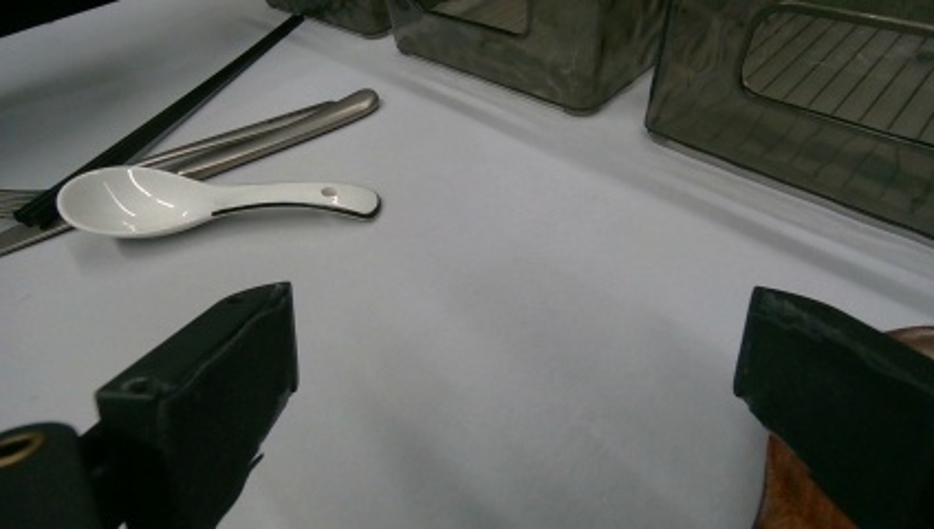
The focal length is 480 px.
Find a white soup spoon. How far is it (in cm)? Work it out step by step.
Pixel: (188, 201)
Edges: (58, 201), (379, 201)
Apparent size = 379 - 58 = 321 px
True size ≈ 13.3 cm
Depth = focal length * true size / apparent size = 480 * 13.3 / 321 = 19.9 cm
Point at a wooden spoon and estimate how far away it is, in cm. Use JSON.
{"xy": [809, 501], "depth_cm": 9.5}
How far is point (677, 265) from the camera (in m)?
0.16
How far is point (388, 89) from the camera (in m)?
0.27
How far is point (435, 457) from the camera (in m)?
0.13
